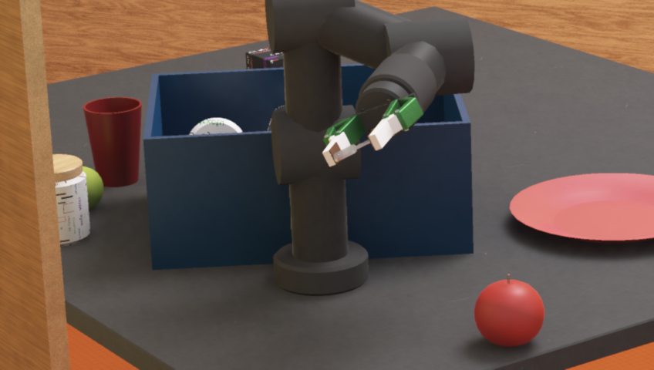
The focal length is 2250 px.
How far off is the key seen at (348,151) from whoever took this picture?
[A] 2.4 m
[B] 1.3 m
[A]
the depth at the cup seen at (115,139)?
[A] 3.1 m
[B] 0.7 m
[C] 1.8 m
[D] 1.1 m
[A]
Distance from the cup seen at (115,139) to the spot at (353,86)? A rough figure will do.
0.3 m
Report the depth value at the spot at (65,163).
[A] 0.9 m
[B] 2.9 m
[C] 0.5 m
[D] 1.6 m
[B]
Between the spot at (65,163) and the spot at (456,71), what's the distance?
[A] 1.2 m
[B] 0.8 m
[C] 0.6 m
[C]
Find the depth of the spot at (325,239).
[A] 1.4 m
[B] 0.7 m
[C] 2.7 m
[C]
